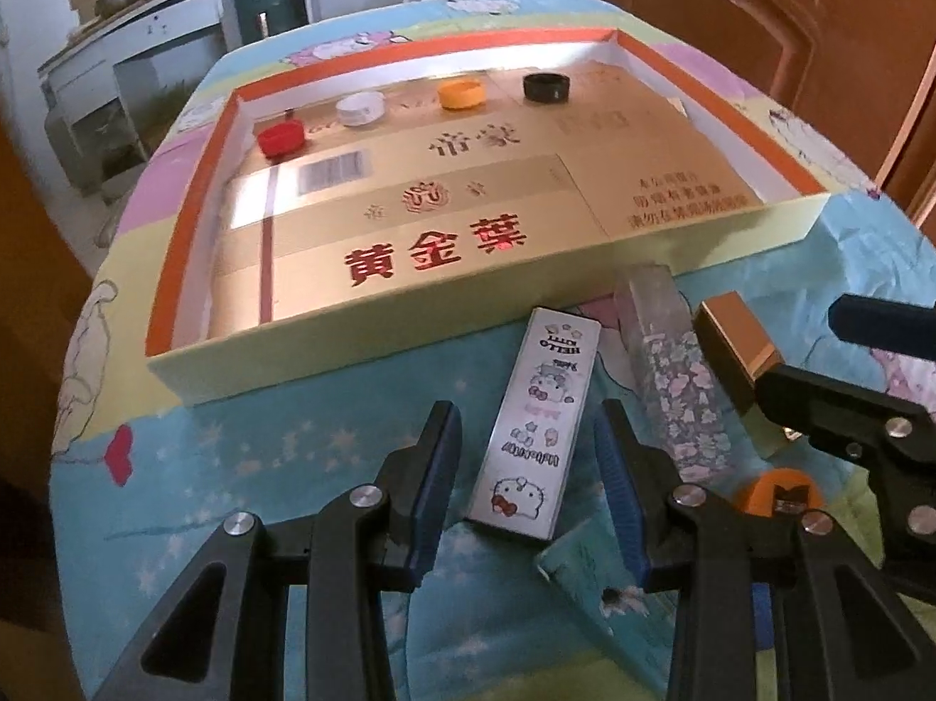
Compute the depth of the orange cap in camera coordinates. (in meters)
Answer: 0.109m.
Compute the depth of the shallow cardboard tray in camera coordinates. (in meters)
Answer: 0.151m.
Compute the depth of the teal box at [600, 578] in camera coordinates. (in meters)
Answer: 0.098m.
Compute the depth of the white cartoon box at [536, 422] in camera coordinates. (in meters)
Answer: 0.126m.
Compute the depth of the gold box at [738, 351] in camera coordinates. (in meters)
Answer: 0.137m.
